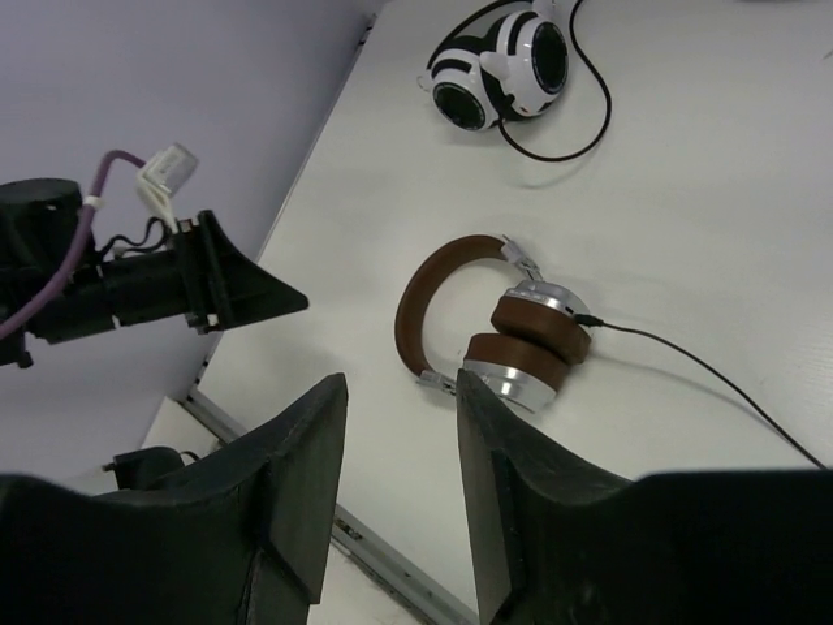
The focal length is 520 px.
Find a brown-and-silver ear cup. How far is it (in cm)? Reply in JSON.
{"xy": [525, 374], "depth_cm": 38.3}
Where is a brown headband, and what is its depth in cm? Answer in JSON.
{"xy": [473, 248], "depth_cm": 51.4}
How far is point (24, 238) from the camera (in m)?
0.343
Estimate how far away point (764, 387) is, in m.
0.340
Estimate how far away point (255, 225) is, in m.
0.855
